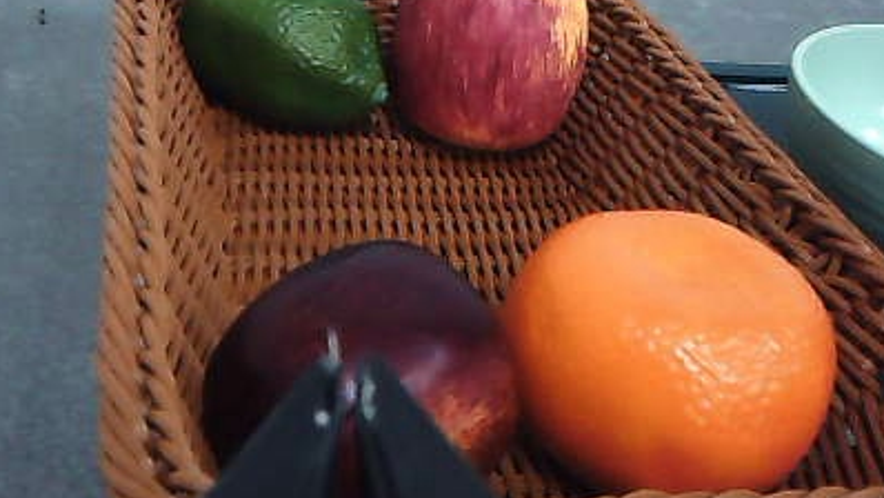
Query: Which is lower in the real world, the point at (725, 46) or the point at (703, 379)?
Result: The point at (725, 46)
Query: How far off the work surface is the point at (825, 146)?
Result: 4.9 cm
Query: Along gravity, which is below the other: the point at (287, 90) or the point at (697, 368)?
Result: The point at (287, 90)
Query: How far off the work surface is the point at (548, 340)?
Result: 5.6 cm
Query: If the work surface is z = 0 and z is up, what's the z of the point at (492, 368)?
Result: 6.1 cm
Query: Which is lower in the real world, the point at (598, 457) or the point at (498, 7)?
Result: The point at (598, 457)
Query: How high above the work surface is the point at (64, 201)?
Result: 0.0 cm
